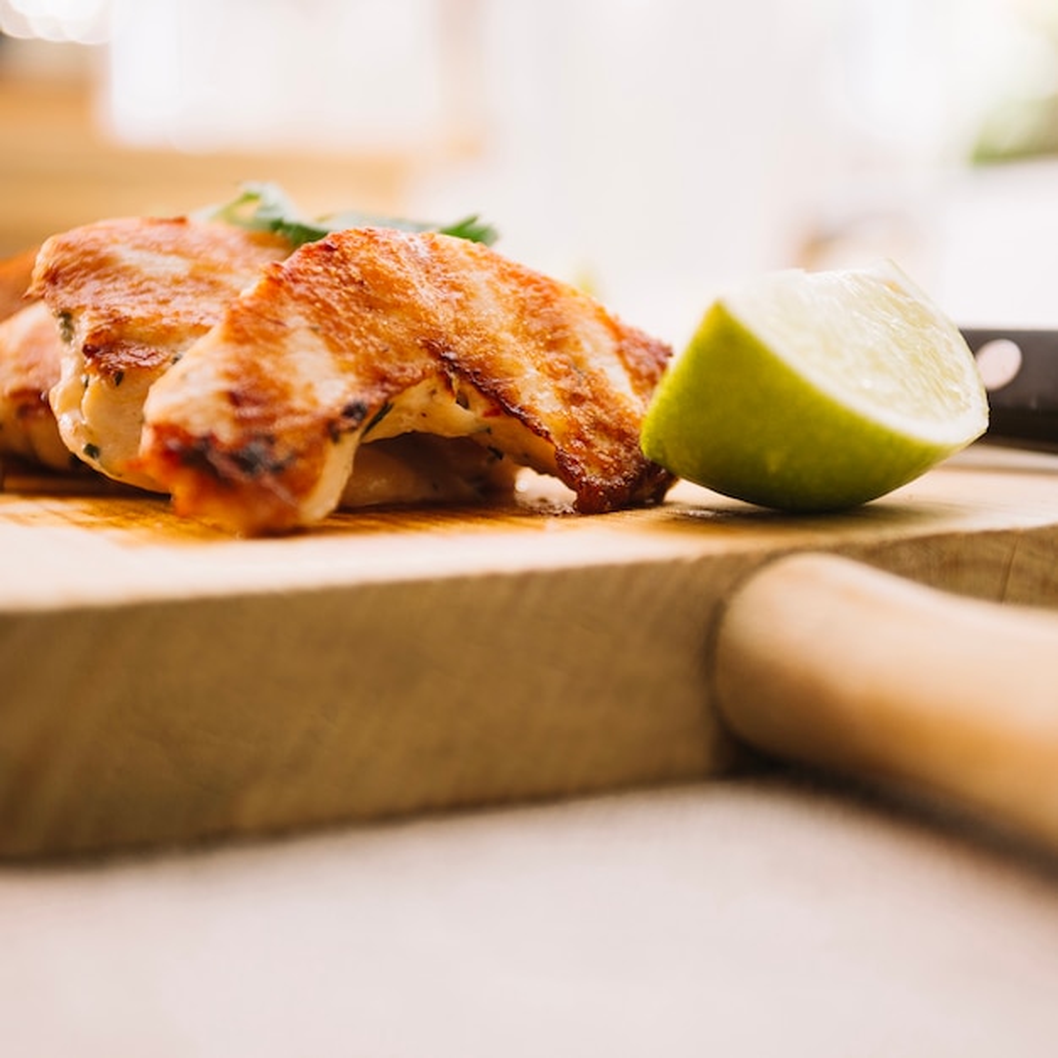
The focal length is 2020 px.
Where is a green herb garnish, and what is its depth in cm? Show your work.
Location: (301, 230)
Edges: (203, 210), (497, 234)
Apparent size = √((497 − 203)² + (234 − 210)²) = 295 px
Real size ≈ 5.1 cm
Distance = focal length × real size / apparent size = 2020 × 5.1 / 295 = 34.9 cm
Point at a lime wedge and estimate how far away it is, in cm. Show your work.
Location: (818, 392)
Edges: (643, 426), (974, 362)
Apparent size = √((974 − 643)² + (426 − 362)²) = 337 px
Real size ≈ 5.0 cm
Distance = focal length × real size / apparent size = 2020 × 5.0 / 337 = 30.0 cm
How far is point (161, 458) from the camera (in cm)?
27.6
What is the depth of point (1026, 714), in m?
0.225
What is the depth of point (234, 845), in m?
0.241
